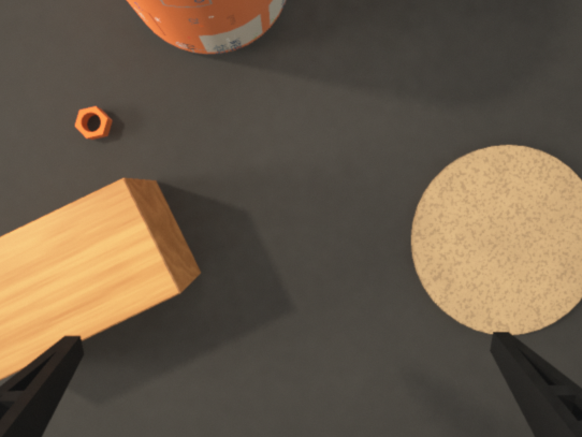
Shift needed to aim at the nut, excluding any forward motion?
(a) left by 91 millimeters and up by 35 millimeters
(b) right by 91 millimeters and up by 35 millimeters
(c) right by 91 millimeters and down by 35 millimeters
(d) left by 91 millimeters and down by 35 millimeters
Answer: a
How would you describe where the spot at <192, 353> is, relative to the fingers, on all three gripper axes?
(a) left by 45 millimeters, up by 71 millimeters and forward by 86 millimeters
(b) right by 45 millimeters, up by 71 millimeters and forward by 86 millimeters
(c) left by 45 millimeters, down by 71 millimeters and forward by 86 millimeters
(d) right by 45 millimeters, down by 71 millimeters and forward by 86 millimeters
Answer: c
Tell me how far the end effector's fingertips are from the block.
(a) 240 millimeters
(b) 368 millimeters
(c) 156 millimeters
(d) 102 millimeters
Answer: d
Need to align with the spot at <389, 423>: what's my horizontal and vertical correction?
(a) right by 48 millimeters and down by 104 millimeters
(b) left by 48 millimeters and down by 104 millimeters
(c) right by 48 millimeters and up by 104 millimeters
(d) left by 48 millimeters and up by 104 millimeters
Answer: a
